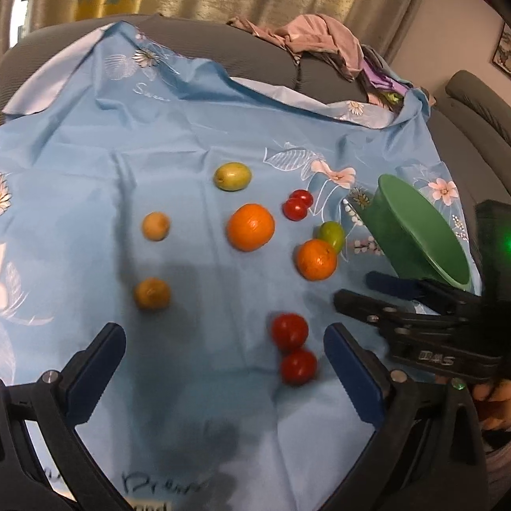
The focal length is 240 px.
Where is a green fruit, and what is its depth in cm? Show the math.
Position in the image: (232, 176)
Endpoints: (213, 176), (251, 176)
Span in pixels = 251 - 213 = 38 px
Physical span ~ 4.5 cm
Distance = focal length * physical span / span in pixels = 240 * 4.5 / 38 = 28.4 cm
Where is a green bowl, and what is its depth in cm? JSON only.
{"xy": [418, 242], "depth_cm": 20.0}
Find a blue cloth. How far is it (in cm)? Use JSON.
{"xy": [34, 252], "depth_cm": 17.0}
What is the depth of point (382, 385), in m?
0.060
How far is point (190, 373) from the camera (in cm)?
16.0
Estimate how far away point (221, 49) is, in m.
0.403
